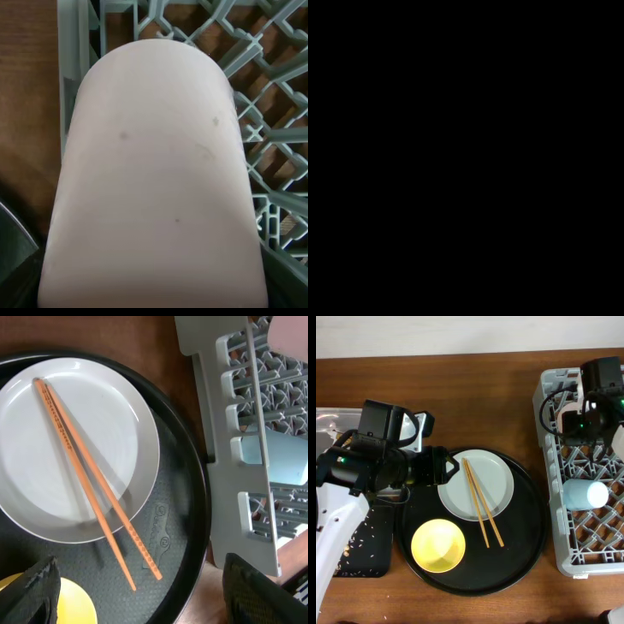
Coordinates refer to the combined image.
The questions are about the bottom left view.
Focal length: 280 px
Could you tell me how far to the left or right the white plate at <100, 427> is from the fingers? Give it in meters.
0.048 m to the left, approximately.

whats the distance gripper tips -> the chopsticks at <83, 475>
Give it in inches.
Roughly 8.1 in.

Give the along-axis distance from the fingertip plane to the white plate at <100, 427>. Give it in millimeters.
230 mm forward.

